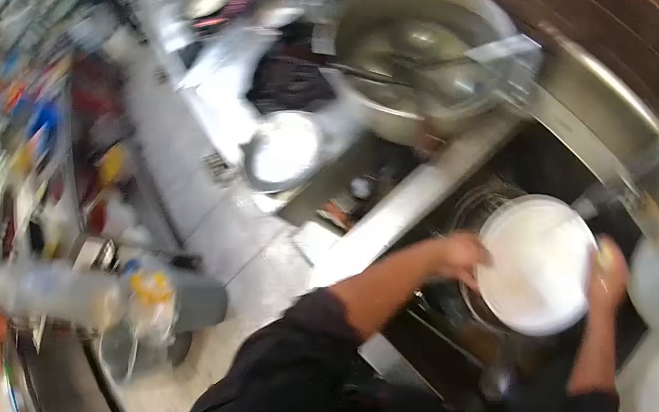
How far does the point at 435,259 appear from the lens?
1.503 ft

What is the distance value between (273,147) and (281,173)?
67 millimetres

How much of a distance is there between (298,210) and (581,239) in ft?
2.28

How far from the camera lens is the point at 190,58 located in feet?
3.47

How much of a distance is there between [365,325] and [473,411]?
649 millimetres

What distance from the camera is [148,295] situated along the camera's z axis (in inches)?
47.32

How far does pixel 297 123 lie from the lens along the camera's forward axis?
734 mm

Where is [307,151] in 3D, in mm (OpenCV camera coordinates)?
(-52, -125, 731)

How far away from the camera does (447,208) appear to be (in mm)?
772

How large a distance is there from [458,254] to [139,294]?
133.5cm

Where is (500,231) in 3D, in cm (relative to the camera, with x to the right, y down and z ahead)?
(27.9, 3.9, 47.4)

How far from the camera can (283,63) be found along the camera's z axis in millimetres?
870

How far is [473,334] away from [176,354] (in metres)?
1.72

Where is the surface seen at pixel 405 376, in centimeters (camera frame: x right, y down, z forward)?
(12.6, 30.2, 50.2)

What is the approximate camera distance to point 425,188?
1.895 ft

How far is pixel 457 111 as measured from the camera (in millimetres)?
458

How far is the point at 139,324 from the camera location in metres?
1.21
